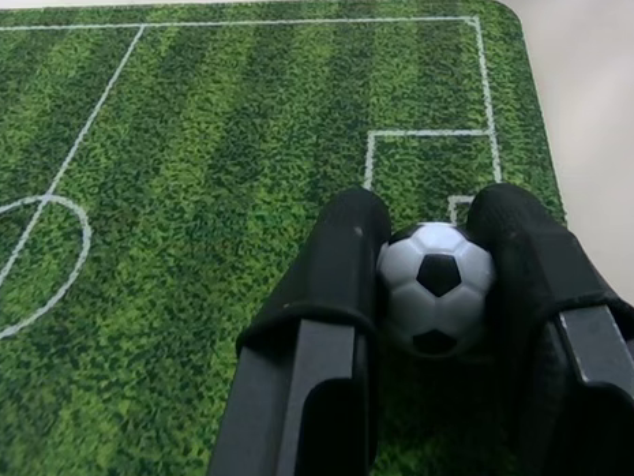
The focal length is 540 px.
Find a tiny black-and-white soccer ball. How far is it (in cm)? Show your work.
Pixel: (435, 285)
Edge pixels: (436, 222), (436, 356)
Size in pixels = 356 - 222 = 134 px
True size ≈ 2.0 cm
Depth = focal length · true size / size in pixels = 540 · 2.0 / 134 = 8.1 cm
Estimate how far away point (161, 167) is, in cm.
13.1
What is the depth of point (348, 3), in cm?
17.8
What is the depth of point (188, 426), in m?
0.088
